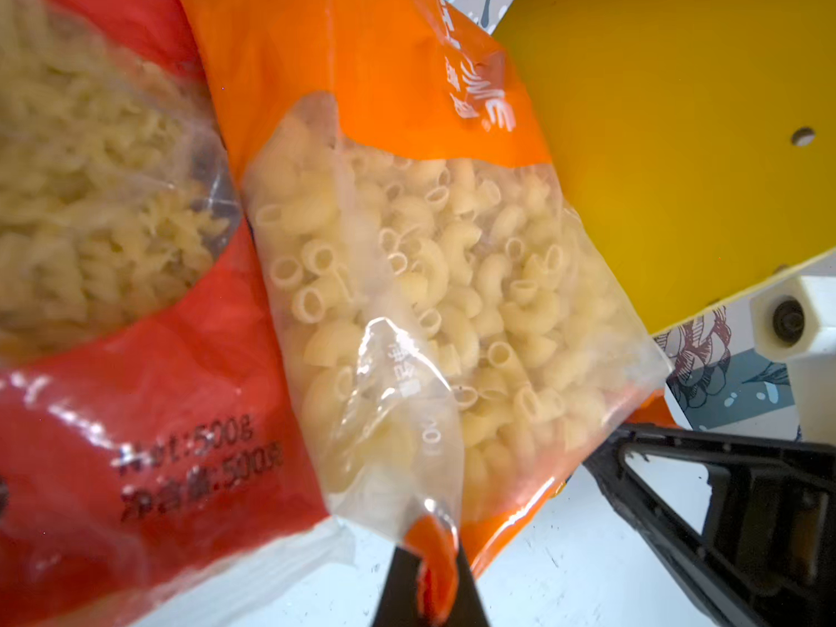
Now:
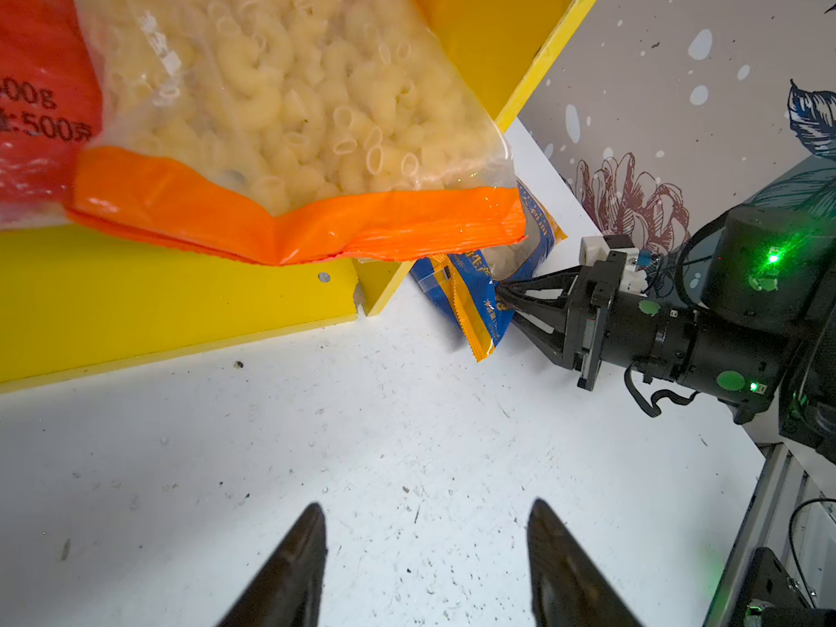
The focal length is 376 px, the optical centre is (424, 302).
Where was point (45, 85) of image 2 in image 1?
[243, 408]
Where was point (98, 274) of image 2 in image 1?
hidden
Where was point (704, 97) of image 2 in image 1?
hidden
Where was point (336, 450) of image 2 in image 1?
hidden
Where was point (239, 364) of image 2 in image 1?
hidden
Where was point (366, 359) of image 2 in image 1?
hidden
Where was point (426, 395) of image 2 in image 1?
hidden
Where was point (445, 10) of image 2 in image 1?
[581, 193]
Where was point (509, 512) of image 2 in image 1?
out of view
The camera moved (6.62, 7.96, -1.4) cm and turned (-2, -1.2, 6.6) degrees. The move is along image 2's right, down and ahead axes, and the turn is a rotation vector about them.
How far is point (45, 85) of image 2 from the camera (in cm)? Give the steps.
In image 1: (243, 408)
Lens distortion: small, but non-square pixels can throw off triangulation
Depth by eye ≈ 10.2 cm
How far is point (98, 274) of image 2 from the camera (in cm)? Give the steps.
In image 1: hidden, so can't triangulate
Depth by eye ≈ 23.4 cm
